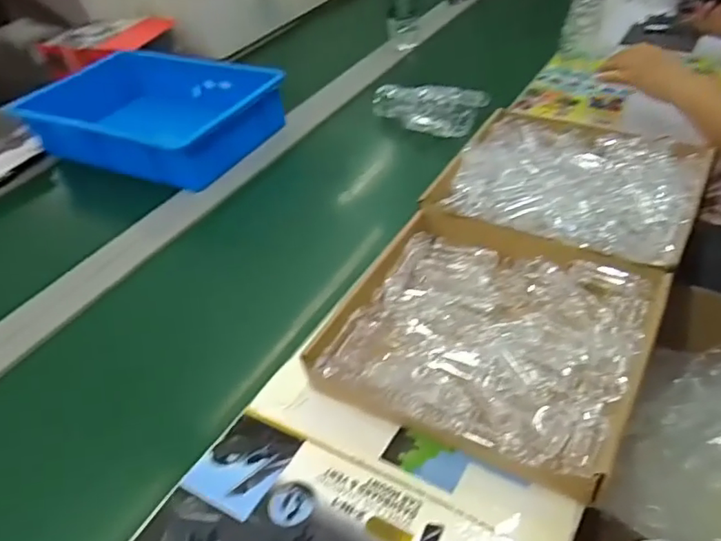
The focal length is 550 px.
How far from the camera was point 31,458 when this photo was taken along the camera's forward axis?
0.756m

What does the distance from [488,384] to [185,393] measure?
1.761ft

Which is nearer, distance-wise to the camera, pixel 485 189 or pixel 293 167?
pixel 485 189

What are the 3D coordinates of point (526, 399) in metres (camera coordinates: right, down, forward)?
(0.156, 0.121, 0.499)

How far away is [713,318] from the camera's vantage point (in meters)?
0.736

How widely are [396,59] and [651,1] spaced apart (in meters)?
0.642

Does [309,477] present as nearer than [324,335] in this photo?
Yes

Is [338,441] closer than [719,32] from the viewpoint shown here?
Yes

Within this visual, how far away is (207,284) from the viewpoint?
0.902m

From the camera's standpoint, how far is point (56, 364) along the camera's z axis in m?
0.780

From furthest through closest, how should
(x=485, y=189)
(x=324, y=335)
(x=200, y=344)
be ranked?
(x=200, y=344), (x=485, y=189), (x=324, y=335)

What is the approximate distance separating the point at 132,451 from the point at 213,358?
17.4 cm

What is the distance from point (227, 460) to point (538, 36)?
5.014 feet

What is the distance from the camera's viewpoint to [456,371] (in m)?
0.533

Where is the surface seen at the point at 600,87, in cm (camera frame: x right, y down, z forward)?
(45.9, -34.7, 102.9)

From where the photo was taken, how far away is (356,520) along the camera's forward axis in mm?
474

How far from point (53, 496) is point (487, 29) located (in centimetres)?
154.1

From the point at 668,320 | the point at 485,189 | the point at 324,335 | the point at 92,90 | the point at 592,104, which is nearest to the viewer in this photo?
the point at 324,335

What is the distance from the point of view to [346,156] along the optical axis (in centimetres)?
99.6

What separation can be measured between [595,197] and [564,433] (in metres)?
0.322

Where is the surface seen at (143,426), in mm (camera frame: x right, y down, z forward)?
(-318, 232, 846)

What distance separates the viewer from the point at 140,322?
852 millimetres

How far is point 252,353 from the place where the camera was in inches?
36.73
